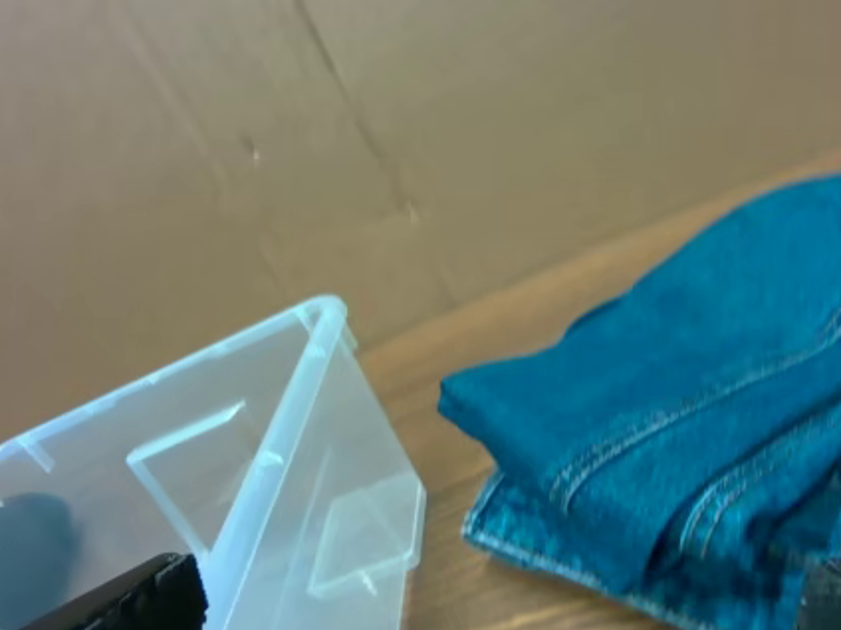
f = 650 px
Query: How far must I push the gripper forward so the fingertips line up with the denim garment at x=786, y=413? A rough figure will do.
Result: I'd say 15 centimeters.
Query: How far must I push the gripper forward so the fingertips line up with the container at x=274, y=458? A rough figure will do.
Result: I'd say 14 centimeters.
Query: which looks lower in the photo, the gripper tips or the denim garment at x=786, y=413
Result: In the photo, the gripper tips appear lower than the denim garment at x=786, y=413.
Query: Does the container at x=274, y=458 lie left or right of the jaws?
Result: For the container at x=274, y=458, it's left.
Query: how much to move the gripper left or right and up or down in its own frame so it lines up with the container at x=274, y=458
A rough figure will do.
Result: Move the gripper 9 centimeters left and 7 centimeters down.
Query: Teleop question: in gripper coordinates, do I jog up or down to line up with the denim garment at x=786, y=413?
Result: The gripper should go down.
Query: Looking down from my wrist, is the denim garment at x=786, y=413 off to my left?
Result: No.
